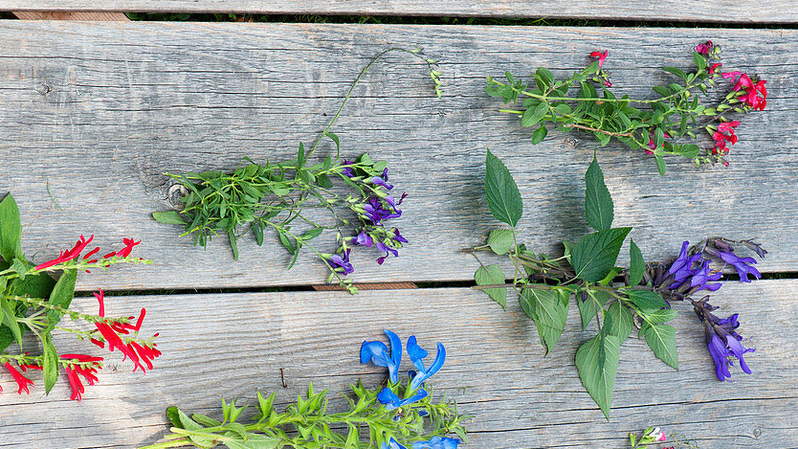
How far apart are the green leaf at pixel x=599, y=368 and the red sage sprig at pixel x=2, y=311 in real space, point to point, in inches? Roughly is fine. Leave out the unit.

16

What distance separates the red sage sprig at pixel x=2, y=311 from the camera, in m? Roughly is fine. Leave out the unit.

0.46

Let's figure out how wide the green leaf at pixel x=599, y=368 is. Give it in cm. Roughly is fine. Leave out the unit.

3

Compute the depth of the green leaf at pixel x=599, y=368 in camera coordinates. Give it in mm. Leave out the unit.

543

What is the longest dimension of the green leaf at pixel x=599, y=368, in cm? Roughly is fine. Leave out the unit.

6

